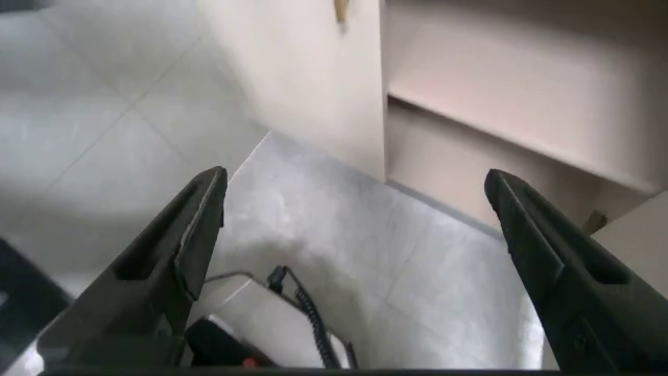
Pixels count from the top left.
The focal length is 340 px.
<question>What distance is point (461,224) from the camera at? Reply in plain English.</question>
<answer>From the viewpoint of this photo, point (461,224) is 84.0 centimetres away.</answer>
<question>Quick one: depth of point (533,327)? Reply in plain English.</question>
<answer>The distance from the camera to point (533,327) is 72.4 centimetres.</answer>
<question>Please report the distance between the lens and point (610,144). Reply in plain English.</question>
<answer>Point (610,144) lies at roughly 43.5 centimetres from the camera.</answer>
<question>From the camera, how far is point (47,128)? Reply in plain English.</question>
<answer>From the viewpoint of this photo, point (47,128) is 55.9 centimetres away.</answer>
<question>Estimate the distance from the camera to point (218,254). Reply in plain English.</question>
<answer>The depth at point (218,254) is 91.8 centimetres.</answer>
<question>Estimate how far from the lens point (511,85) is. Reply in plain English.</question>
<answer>The camera is separated from point (511,85) by 50.0 centimetres.</answer>
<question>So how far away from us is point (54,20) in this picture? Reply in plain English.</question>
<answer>Looking through the camera, point (54,20) is about 50.5 centimetres away.</answer>
